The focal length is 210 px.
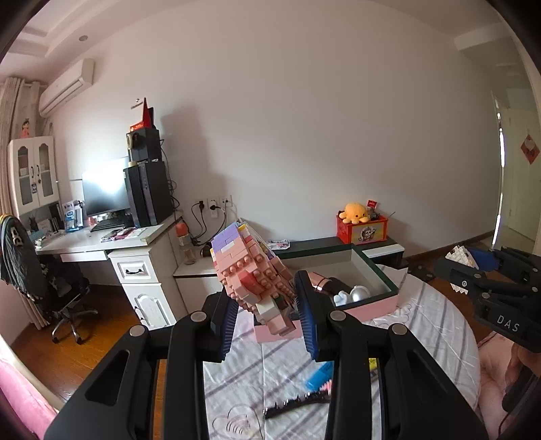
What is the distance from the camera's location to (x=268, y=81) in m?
1.17

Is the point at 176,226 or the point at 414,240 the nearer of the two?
the point at 176,226

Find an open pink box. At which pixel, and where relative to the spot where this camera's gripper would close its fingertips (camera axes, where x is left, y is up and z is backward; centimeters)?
(382, 301), offset (-21.7, -11.1, -19.0)

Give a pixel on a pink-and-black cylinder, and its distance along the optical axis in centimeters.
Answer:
[326,283], 40.5 centimeters

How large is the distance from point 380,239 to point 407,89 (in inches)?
51.10

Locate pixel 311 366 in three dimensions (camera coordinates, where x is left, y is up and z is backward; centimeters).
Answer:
(-7.2, -22.3, -26.2)

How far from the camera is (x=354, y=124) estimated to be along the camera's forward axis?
1263 mm

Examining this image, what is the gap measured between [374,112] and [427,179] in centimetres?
76.4

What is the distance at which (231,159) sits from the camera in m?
1.31

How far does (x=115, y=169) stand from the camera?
115.1cm

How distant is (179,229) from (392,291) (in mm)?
1090

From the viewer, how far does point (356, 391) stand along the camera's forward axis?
0.04 metres

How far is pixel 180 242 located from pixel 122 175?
25.61 inches

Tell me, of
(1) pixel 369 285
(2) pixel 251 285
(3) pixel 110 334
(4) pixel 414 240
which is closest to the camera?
(2) pixel 251 285

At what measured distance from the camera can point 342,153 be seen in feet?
4.33

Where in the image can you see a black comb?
[296,401]

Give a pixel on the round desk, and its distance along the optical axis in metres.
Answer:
(423, 325), 0.271 metres

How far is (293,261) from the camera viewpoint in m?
0.54

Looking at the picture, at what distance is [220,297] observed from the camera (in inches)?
3.59

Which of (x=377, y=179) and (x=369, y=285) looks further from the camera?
(x=377, y=179)

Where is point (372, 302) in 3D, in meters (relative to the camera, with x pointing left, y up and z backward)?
(-0.193, -0.143, -0.319)
